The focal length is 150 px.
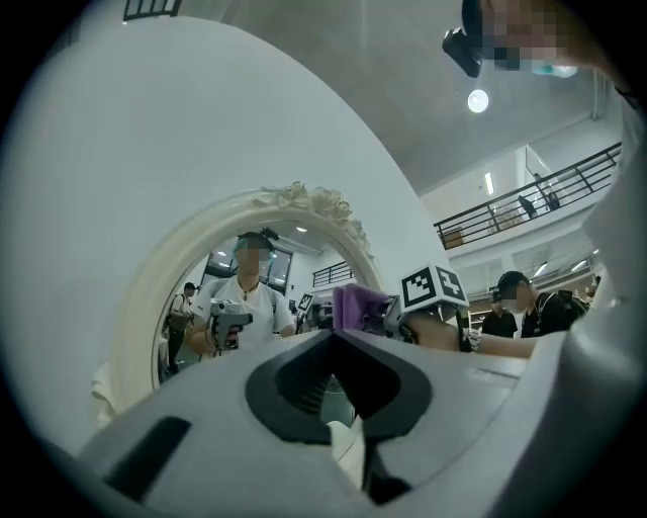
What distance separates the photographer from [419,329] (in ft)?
0.65

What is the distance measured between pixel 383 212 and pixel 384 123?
4398mm

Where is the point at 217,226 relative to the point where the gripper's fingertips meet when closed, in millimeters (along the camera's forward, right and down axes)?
(78, -164, -97)

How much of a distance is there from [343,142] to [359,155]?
0.10 metres

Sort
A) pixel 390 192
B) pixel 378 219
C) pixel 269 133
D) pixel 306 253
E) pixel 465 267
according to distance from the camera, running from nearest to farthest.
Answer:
1. pixel 269 133
2. pixel 378 219
3. pixel 390 192
4. pixel 465 267
5. pixel 306 253

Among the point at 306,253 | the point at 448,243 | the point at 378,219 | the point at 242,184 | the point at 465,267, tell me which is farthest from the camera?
the point at 306,253

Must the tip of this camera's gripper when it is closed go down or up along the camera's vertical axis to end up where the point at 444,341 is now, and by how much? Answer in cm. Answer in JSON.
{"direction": "down", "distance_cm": 7.1}

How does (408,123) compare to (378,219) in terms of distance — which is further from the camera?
(408,123)

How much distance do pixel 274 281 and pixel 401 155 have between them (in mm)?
6518

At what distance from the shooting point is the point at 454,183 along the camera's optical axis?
3640 mm

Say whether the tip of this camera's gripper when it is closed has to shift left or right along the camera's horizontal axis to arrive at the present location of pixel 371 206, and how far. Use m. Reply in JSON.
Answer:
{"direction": "right", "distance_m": 0.146}

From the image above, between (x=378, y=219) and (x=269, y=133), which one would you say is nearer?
(x=269, y=133)

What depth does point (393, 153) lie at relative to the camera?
3755mm

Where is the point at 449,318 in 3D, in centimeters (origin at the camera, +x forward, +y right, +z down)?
(18.8, 18.6, 9.4)

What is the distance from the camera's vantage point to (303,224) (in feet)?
1.04

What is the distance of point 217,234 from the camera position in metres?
0.19

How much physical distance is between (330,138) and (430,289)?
1.983 ft

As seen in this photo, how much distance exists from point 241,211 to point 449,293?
1.061 ft

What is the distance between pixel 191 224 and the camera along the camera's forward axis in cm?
16.4

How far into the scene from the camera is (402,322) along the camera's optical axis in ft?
0.69

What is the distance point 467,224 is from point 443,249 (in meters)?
2.90

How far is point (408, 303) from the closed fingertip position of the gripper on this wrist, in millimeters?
146

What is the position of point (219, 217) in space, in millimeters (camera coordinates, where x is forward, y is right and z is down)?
(191, -156, -58)

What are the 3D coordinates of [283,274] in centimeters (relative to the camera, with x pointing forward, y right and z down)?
(660.7, -195.3, 80.1)

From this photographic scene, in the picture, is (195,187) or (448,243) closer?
(195,187)

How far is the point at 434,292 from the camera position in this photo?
17.6 centimetres

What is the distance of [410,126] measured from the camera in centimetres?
300.4
